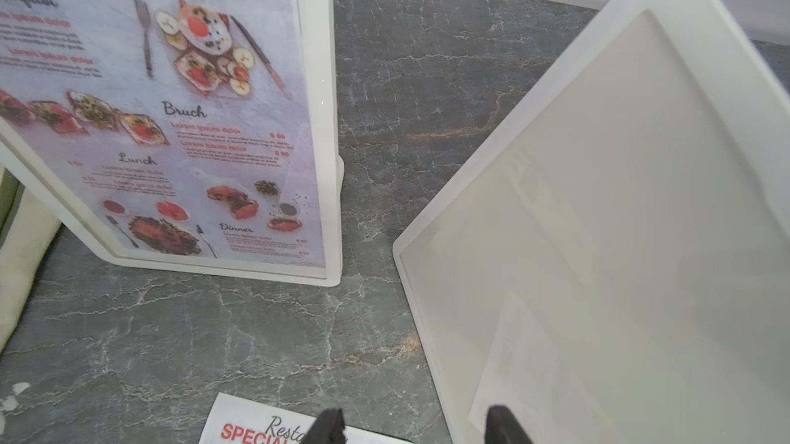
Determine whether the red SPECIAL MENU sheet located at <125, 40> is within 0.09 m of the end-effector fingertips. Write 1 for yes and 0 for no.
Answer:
0
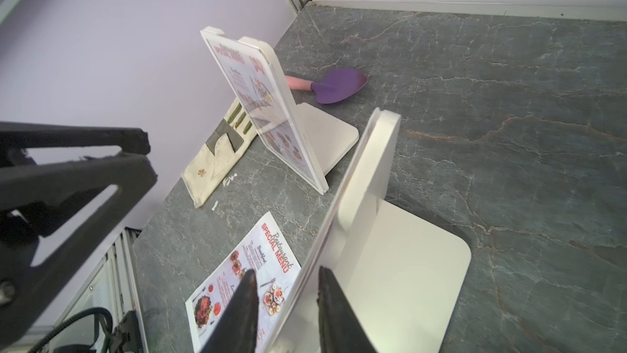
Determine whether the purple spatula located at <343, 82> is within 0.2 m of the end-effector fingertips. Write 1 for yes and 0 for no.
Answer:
0
